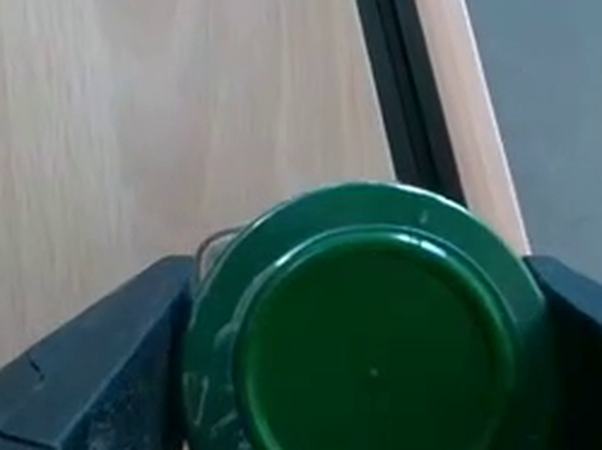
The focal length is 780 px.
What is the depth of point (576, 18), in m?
1.148
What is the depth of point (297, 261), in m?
0.090
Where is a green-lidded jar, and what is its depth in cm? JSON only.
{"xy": [372, 383], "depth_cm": 8.9}
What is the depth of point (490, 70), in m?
1.119
